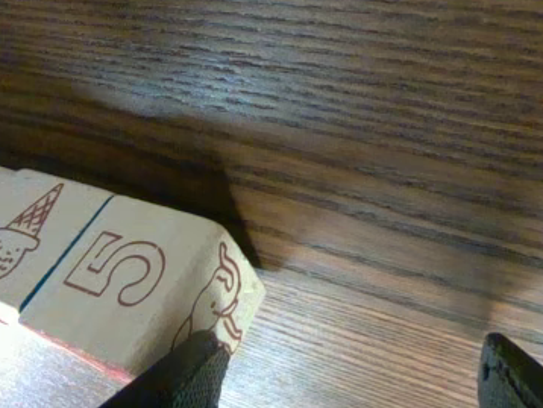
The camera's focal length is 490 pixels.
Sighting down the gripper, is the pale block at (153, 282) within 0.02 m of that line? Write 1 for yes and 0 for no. 0
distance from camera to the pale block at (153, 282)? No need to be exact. 0.09 m
